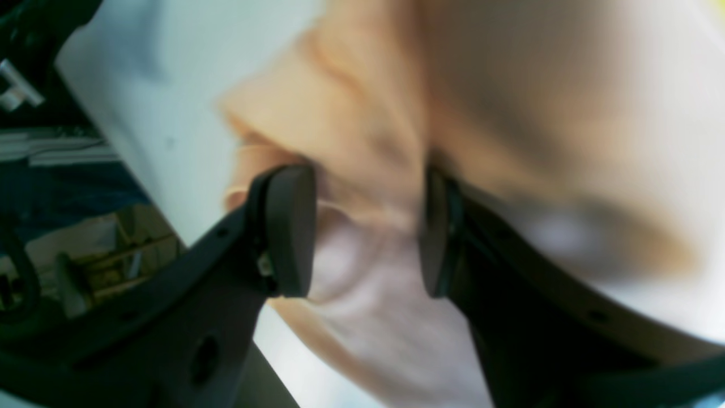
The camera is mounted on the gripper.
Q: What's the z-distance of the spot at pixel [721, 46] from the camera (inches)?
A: ~2.4 inches.
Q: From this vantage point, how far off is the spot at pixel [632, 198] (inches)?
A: ~3.2 inches.
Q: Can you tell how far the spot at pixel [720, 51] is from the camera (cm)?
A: ~6.2 centimetres.
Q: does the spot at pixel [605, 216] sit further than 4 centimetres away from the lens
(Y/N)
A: Y.
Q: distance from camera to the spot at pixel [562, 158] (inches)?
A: ~3.5 inches.
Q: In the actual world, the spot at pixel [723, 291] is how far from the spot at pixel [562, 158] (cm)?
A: ~4.8 centimetres.
